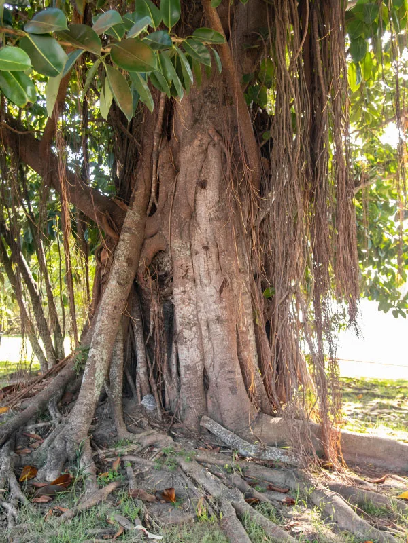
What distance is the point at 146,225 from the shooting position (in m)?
3.38

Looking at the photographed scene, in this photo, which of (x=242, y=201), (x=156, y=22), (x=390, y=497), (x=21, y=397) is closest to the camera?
(x=156, y=22)

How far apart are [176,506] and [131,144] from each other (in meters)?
2.60

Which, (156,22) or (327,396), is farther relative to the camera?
(327,396)

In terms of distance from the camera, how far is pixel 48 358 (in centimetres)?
447

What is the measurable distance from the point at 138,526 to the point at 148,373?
1360mm

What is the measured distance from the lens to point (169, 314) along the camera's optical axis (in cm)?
348

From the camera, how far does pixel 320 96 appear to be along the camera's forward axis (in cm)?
289

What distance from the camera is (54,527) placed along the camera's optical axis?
2.12 metres

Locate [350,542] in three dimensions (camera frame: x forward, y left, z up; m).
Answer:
(2.16, -0.67, -1.24)

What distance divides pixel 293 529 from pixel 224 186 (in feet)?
6.67

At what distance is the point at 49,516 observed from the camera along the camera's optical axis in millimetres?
2219

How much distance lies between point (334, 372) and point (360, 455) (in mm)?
664

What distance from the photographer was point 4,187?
3.81 metres

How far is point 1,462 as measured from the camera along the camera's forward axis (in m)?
2.63

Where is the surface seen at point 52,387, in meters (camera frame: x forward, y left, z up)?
(3.35, 1.08, -0.82)

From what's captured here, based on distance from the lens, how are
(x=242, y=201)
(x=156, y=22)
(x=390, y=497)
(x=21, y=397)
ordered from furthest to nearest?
(x=21, y=397) → (x=242, y=201) → (x=390, y=497) → (x=156, y=22)

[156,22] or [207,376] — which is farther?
[207,376]

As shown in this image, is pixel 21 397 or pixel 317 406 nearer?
pixel 317 406

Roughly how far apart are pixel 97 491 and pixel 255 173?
2115mm

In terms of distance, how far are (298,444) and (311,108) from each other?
205 cm

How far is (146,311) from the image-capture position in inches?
139

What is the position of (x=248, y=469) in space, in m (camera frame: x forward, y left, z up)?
(2.73, -0.26, -1.14)
